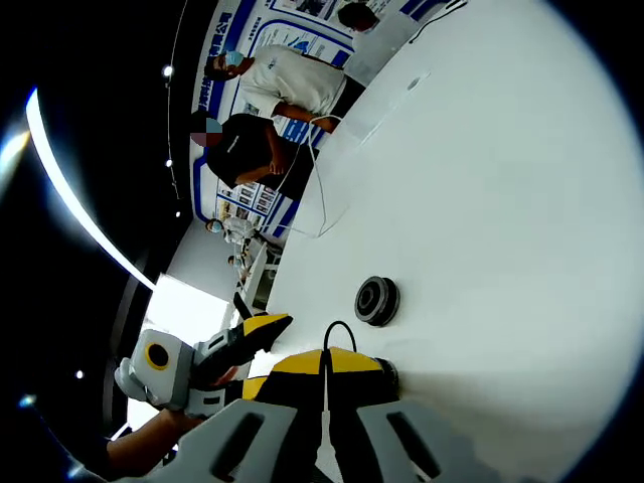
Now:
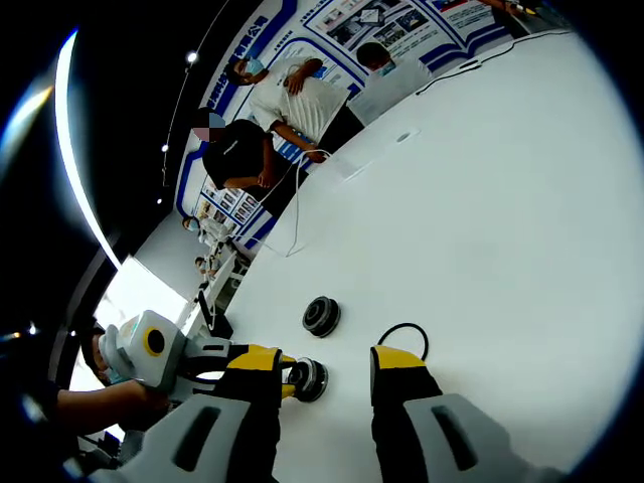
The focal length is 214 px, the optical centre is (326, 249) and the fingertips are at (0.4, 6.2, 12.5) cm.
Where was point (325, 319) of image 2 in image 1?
[384, 304]
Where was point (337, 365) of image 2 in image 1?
[408, 358]
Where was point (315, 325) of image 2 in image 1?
[373, 314]
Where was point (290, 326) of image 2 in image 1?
[345, 319]
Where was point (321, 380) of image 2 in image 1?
[392, 379]
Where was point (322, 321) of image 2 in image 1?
[381, 307]
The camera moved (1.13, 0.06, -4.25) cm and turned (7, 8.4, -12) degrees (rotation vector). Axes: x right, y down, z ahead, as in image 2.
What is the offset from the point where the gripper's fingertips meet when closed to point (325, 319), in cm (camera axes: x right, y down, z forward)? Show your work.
In image 1: (384, 304)
Lens distortion: small
Corrected for the turn = (384, 304) rotated by (-7, -8.4, 12) degrees = (338, 339)
Shift in y = 339 - 319 = 20 px
Pixels from centre = 339 - 249 = 90 px
Depth = (focal length × move down - pixels from centre × move ahead) / shift = (214 × 0.06 - 90 × (-4.25)) / 20 = (12.84 - (-382.5)) / 20 = 395.34 / 20 = 19.8 cm
Right of the camera ≈ -0.1 cm
Down from the camera ≈ 6.8 cm
Offset = (right, down, depth) - fingertips = (-0.1, 6.8, 19.8) - (0.4, 6.2, 12.5) = (-0.5, 0.6, 7.3) cm
Between the fingers? no
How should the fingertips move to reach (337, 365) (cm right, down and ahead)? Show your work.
In image 1: (408, 358)
Lens distortion: too large to triangulate
Depth by eye ≈ 16.9 cm
Right of the camera ≈ 1.0 cm
Down from the camera ≈ 10.3 cm
Offset = (right, down, depth) - fingertips = (1.0, 10.3, 16.9) - (0.4, 6.2, 12.5) = (0.6, 4.1, 4.4) cm
Between the fingers? no
